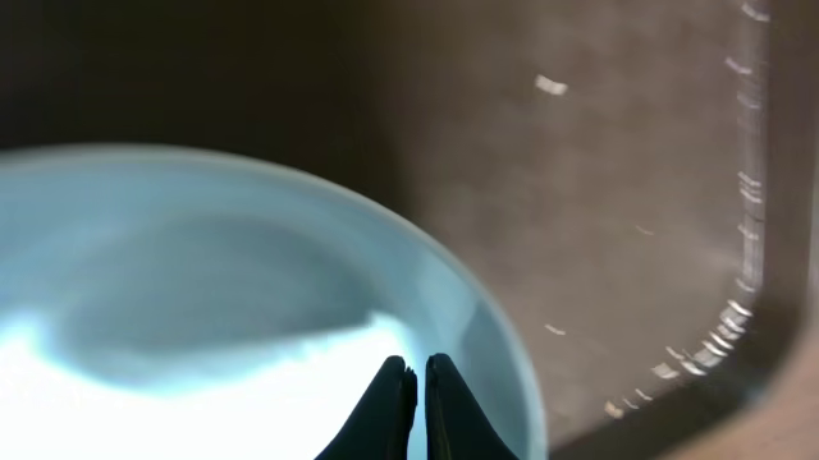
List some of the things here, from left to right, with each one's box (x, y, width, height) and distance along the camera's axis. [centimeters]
1. brown tray: [0, 0, 819, 459], 12.6 cm
2. white plate: [0, 146, 546, 314], 9.3 cm

